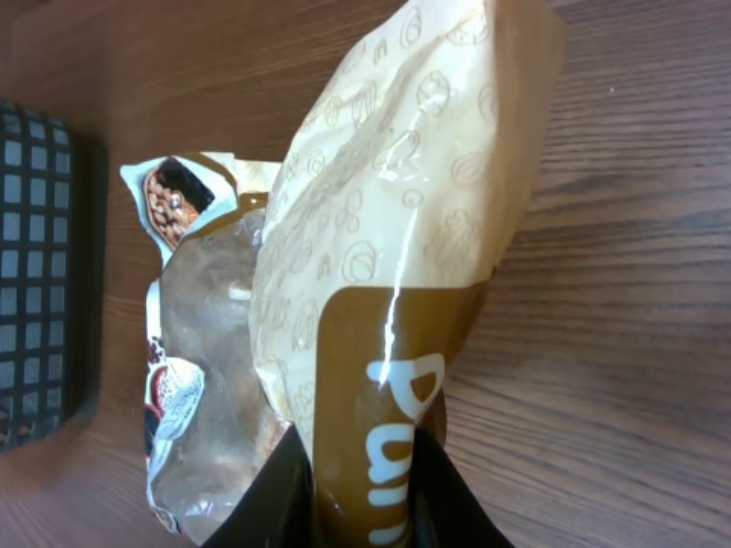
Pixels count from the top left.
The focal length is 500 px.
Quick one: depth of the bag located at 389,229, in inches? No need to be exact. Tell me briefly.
The bag located at 389,229 lies at roughly 3 in from the camera.
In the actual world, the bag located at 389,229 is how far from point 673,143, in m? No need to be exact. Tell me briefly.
A string stretched from the bag located at 389,229 to point 673,143 would measure 0.23 m.
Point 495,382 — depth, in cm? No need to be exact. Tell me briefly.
The camera is separated from point 495,382 by 29 cm.
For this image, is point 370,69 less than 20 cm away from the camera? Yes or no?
Yes
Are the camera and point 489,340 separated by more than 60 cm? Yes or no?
No
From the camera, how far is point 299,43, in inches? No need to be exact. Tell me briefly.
Relative to the camera, point 299,43 sits at a depth of 15 in.
